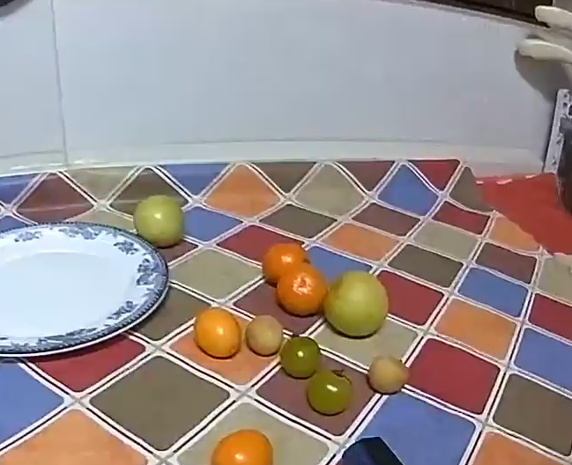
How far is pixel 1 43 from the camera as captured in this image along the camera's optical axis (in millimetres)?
511

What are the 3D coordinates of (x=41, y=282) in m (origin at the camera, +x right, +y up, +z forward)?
(-0.211, -0.042, 0.435)

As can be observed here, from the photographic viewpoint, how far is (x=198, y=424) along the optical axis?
31.6 cm

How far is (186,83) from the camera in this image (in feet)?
1.98

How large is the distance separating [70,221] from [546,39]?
0.72 m

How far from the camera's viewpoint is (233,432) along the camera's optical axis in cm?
28.6

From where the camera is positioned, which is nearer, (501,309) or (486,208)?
(501,309)

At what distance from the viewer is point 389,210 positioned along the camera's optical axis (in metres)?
0.66

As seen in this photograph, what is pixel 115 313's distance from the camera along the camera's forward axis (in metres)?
0.39

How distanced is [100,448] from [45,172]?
384 millimetres

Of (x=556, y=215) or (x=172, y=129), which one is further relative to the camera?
(x=556, y=215)

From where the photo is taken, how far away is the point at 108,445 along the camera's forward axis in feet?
0.94

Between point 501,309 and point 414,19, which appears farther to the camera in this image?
point 414,19

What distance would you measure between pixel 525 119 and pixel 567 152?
8.2cm

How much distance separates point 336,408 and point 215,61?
0.42 metres

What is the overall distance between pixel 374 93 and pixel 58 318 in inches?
19.00

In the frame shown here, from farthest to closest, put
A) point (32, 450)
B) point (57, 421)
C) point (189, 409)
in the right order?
point (189, 409), point (57, 421), point (32, 450)

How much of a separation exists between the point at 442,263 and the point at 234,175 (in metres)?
0.26

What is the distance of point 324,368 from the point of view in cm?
37.9

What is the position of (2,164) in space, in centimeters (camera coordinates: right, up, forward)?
(-32.5, 8.6, 56.6)

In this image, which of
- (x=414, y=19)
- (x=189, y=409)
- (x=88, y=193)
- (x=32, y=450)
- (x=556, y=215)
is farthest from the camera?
(x=556, y=215)

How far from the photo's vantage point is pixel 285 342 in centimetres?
40.3

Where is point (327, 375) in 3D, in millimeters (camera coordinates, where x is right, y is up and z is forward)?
(29, -89, 339)
